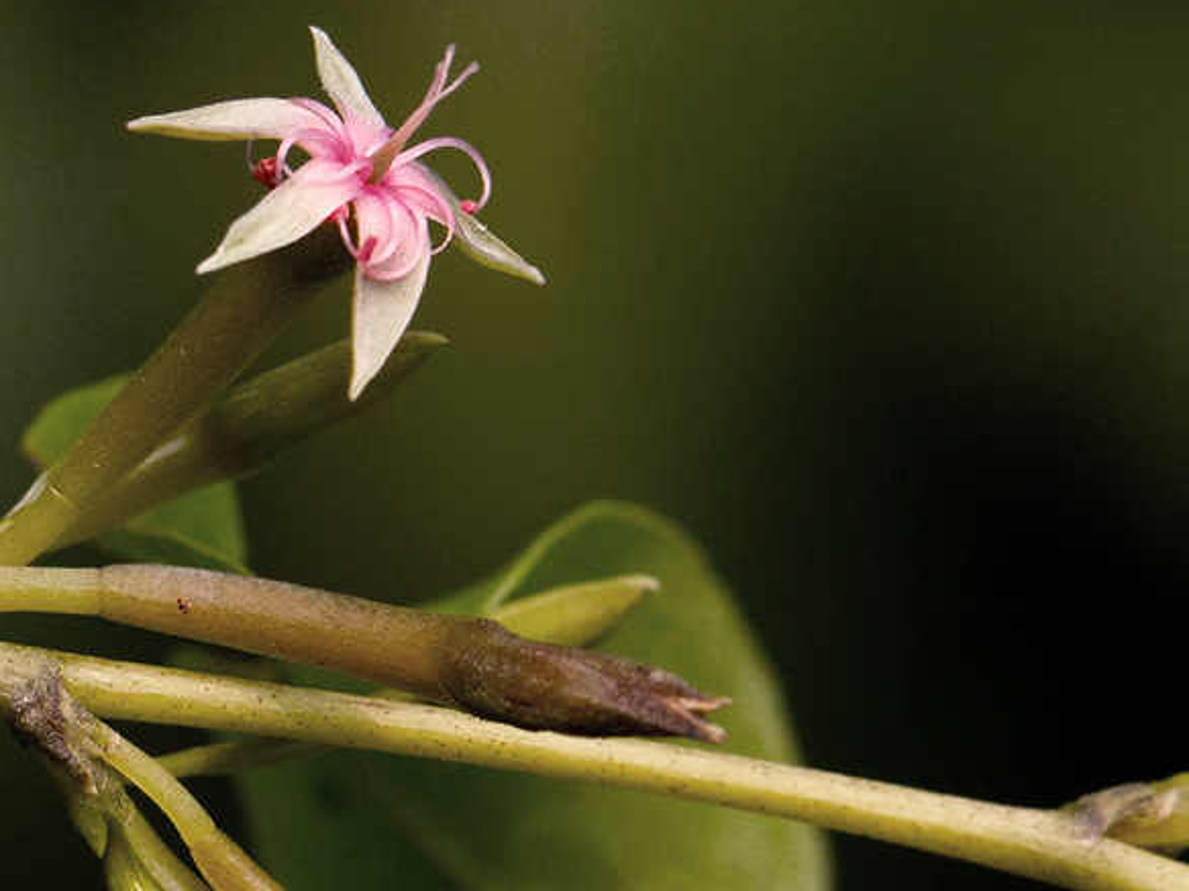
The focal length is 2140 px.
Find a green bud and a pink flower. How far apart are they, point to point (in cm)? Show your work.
Green bud: at (251, 429), depth ≈ 7.2 cm
Pink flower: at (349, 192), depth ≈ 6.7 cm
Offset in the image plane ≈ 0.8 cm
Depth offset = 7.2 - 6.7 = 0.5 cm
Distance = √(offset in the image plane² + depth offset²) = √(0.8² + 0.5²) = 0.9 cm
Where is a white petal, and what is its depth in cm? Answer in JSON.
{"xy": [225, 119], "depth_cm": 6.6}
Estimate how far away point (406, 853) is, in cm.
9.9
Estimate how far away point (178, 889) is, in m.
0.07
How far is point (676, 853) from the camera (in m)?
0.10
